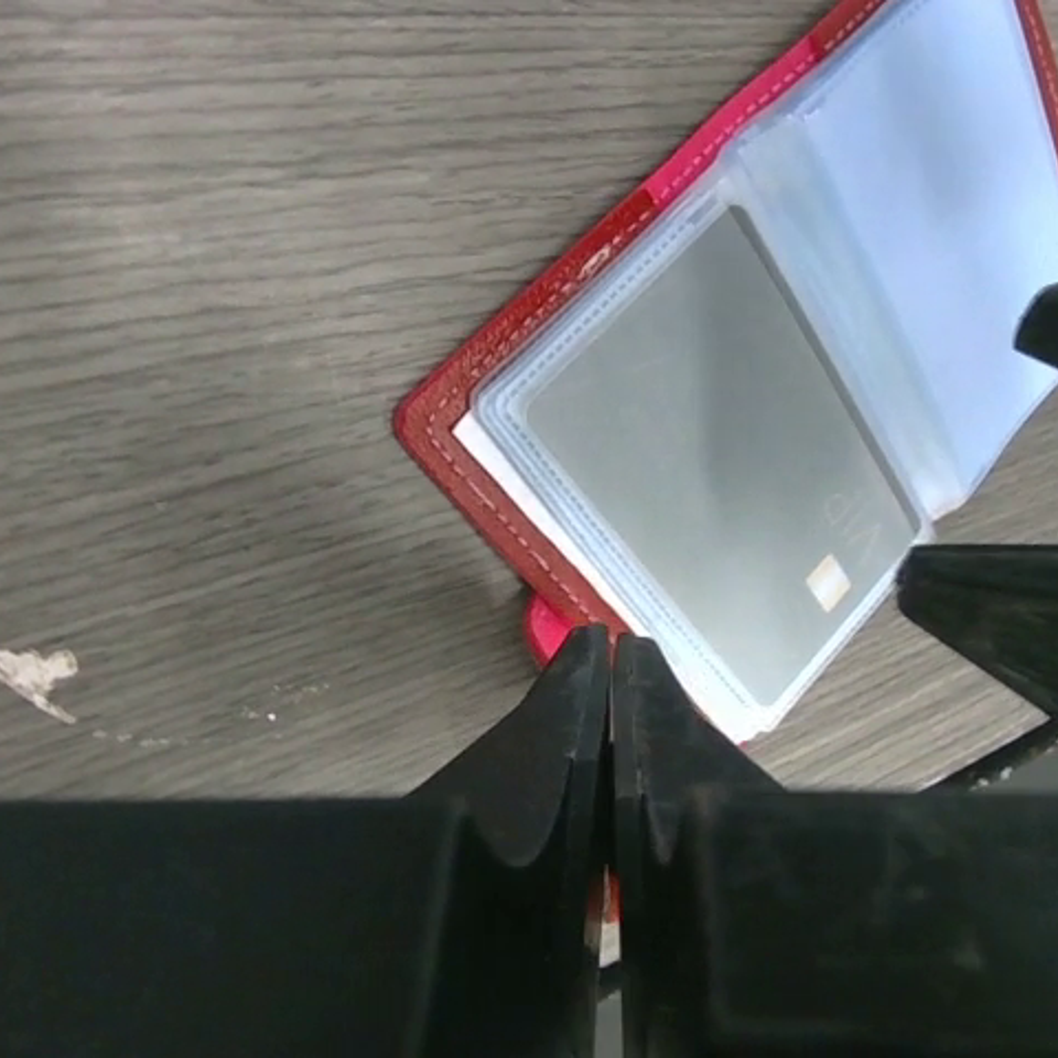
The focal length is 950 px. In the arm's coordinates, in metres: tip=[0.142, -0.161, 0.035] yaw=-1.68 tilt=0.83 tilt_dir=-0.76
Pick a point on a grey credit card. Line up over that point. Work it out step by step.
Grey credit card: pixel (691, 417)
Where the gripper would land: (533, 609)
Error right in the image ≈ 0.031 m
Error up in the image ≈ 0.033 m
Image right, in the arm's axes = (cos(yaw), sin(yaw)) = (cos(-1.68), sin(-1.68)) = (-0.109, -0.994)
Image up, in the arm's axes = (-sin(yaw), cos(yaw)) = (0.994, -0.109)
Move = error right × image right + error up × image up = 0.031 × (-0.109, -0.994) + 0.033 × (0.994, -0.109) = (0.029, -0.034) m
Goal = tip + move = (0.142, -0.161) + (0.029, -0.034) = (0.171, -0.195) m
Distance to move = √(0.029² + (-0.034)²) = 0.045 m
Lined up before moving (within 0.02 m)? 0.045 ≥ 0.02, so no
